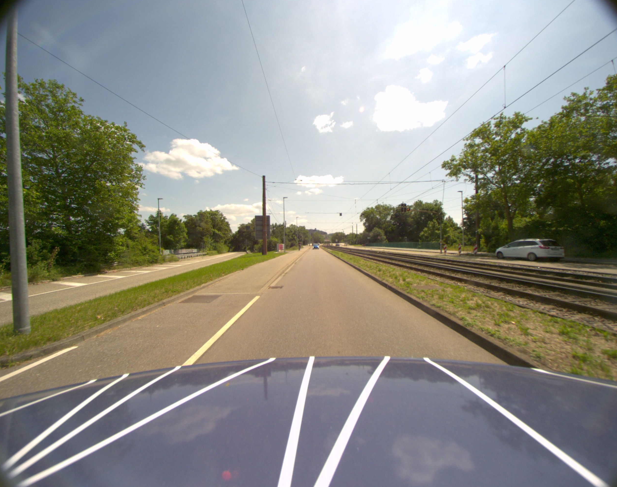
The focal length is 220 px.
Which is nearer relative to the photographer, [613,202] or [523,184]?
[613,202]

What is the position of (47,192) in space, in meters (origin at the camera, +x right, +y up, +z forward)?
(-18.63, 3.61, 16.34)

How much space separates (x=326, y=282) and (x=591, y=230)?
23102 mm

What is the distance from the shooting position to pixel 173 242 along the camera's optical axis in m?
36.4

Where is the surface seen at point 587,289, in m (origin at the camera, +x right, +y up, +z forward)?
(7.78, -1.29, 6.03)

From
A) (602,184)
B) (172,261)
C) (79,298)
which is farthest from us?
(172,261)

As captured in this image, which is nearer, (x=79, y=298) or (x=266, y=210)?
(x=79, y=298)

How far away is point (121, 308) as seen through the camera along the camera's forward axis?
5.69m

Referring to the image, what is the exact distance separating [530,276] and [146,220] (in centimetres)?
4338

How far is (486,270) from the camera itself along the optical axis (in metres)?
10.6

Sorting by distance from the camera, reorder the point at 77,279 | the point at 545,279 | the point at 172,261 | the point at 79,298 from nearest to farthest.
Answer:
the point at 545,279 < the point at 79,298 < the point at 77,279 < the point at 172,261

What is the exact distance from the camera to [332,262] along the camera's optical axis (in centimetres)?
1818

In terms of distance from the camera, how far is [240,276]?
10.7 m

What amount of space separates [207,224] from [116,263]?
3432 cm

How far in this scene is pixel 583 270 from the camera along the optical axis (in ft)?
35.4

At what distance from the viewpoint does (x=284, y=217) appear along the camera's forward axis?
34.5 meters

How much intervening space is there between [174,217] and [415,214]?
71.5 m

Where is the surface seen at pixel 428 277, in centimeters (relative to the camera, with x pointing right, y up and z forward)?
(520, -146, 946)

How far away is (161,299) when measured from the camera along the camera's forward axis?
6.58m

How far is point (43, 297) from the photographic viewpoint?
9539 millimetres

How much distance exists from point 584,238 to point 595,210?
2236mm

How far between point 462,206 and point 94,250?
37.7 meters

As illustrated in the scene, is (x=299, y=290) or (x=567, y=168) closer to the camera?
(x=299, y=290)
